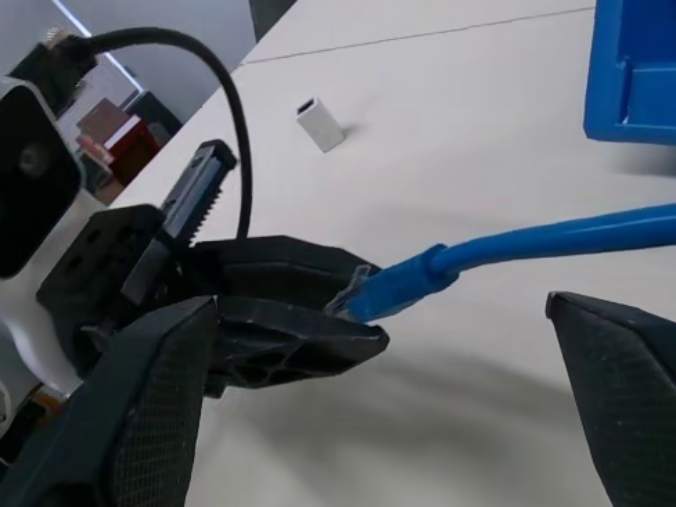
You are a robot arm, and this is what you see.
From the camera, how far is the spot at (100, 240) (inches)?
About 6 inches from the camera.
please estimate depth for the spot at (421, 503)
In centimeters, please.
Depth: 18 centimeters.
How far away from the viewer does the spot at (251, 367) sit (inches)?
I'd estimate 6 inches.
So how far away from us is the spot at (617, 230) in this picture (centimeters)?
Somewhere near 8 centimeters.
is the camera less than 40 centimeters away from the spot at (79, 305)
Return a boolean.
true
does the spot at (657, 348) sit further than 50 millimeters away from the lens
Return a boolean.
true
